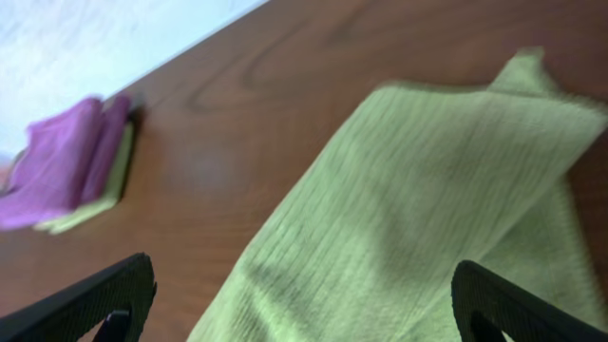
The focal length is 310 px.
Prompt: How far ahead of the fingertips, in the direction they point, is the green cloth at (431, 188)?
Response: 87 mm.

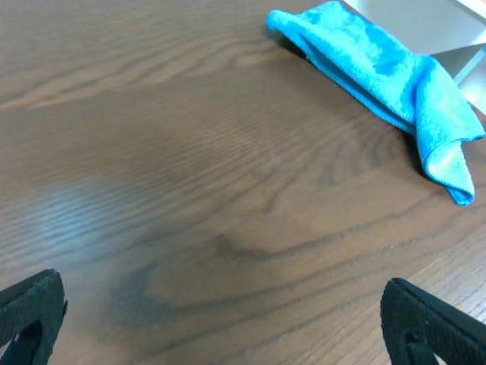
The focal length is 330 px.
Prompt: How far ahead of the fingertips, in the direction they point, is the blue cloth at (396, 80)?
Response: 311 mm.

